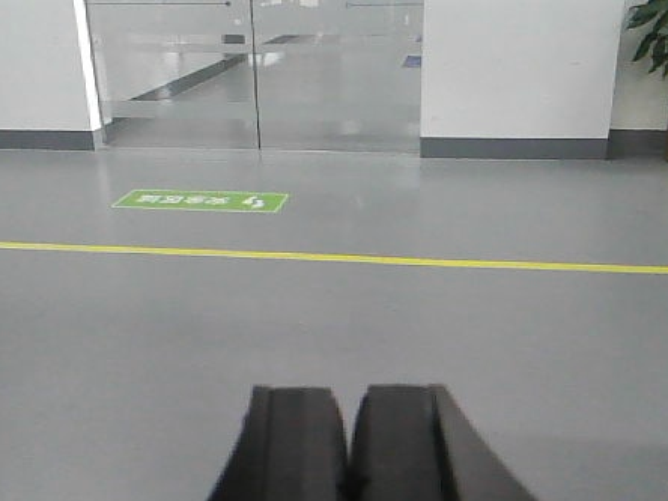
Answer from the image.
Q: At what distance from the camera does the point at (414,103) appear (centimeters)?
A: About 381.2 cm from the camera.
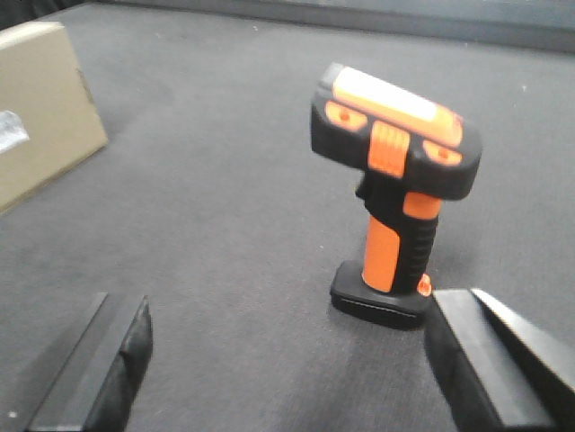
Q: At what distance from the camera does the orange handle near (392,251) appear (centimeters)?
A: About 31.4 cm from the camera.
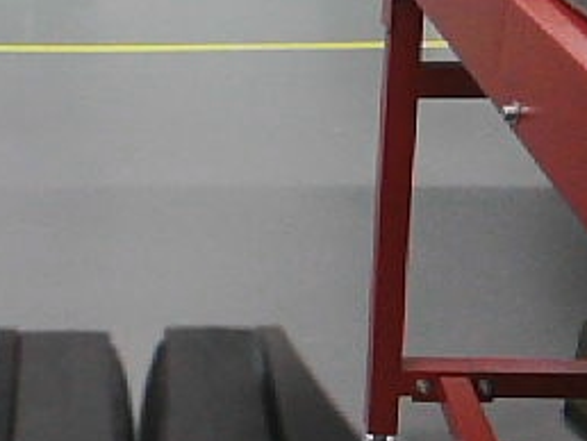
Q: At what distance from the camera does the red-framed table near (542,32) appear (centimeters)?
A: About 78.7 cm from the camera.
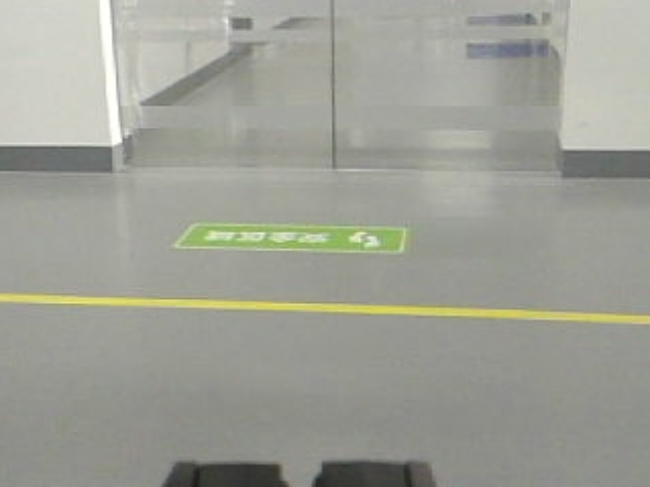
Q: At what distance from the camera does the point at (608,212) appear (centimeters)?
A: About 345.0 cm from the camera.
